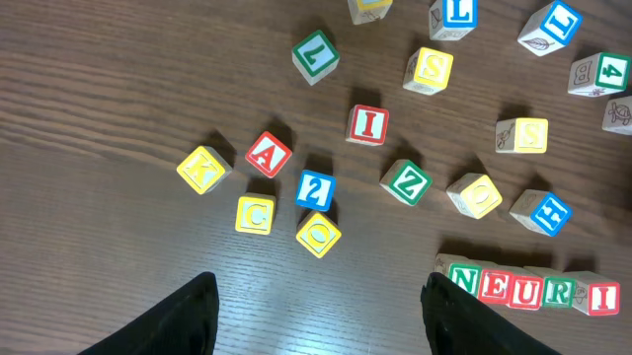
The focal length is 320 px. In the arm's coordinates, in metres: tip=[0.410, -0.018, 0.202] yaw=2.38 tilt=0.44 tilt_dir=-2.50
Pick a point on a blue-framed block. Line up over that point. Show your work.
Blue-framed block: pixel (310, 203)
Going straight down, the gripper lands at: (300, 207)
Error right in the image ≈ 0.008 m
Error up in the image ≈ 0.008 m
Image right, in the arm's axes = (cos(yaw), sin(yaw)) = (cos(2.38), sin(2.38)) = (-0.724, 0.690)
Image up, in the arm's axes = (-sin(yaw), cos(yaw)) = (-0.690, -0.724)
Move = error right × image right + error up × image up = 0.008 × (-0.724, 0.690) + 0.008 × (-0.690, -0.724) = (-0.011, 0.000) m
Goal = tip + move = (0.410, -0.018) + (-0.011, 0.000) = (0.399, -0.018) m
Length of the move = √((-0.011)² + 0.000²) = 0.011 m
Already lined up (within 0.02 m)? 0.011 < 0.02, so yes
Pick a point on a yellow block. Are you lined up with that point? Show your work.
Yellow block: pixel (319, 235)
Going straight down, the gripper lands at: (300, 207)
Error right in the image ≈ 0.016 m
Error up in the image ≈ -0.019 m
Image right, in the arm's axes = (cos(yaw), sin(yaw)) = (cos(2.38), sin(2.38)) = (-0.724, 0.690)
Image up, in the arm's axes = (-sin(yaw), cos(yaw)) = (-0.690, -0.724)
Move = error right × image right + error up × image up = 0.016 × (-0.724, 0.690) + (-0.019) × (-0.690, -0.724) = (0.002, 0.025) m
Goal = tip + move = (0.410, -0.018) + (0.002, 0.025) = (0.412, 0.007) m
Length of the move = √(0.002² + 0.025²) = 0.025 m
Lined up (within 0.02 m)? 0.025 ≥ 0.02, so no
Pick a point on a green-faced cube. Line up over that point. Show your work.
Green-faced cube: pixel (407, 181)
Going straight down, the gripper lands at: (300, 207)
Error right in the image ≈ 0.092 m
Error up in the image ≈ 0.027 m
Image right, in the arm's axes = (cos(yaw), sin(yaw)) = (cos(2.38), sin(2.38)) = (-0.724, 0.690)
Image up, in the arm's axes = (-sin(yaw), cos(yaw)) = (-0.690, -0.724)
Move = error right × image right + error up × image up = 0.092 × (-0.724, 0.690) + 0.027 × (-0.690, -0.724) = (-0.085, 0.044) m
Goal = tip + move = (0.410, -0.018) + (-0.085, 0.044) = (0.325, 0.026) m
Length of the move = √((-0.085)² + 0.044²) = 0.096 m
Already lined up (within 0.02 m)? 0.096 ≥ 0.02, so no
